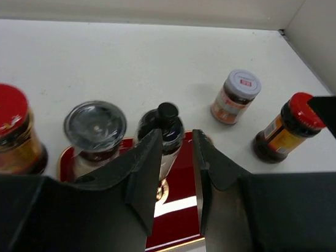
Question for the scene: gripper goes 0.1 m ahead in its facing direction — is the slim black-topped bottle at (166, 122) still beyond it? Reply YES or NO. NO
Question for the scene: gripper goes 0.3 m ahead in its facing direction — is the grey-lidded jar at (237, 95) still beyond it? Reply YES or NO. NO
Question for the scene: gripper goes 0.05 m ahead in its facing direction — is the dark-red tray at (176, 203) still beyond it? Reply YES or NO. NO
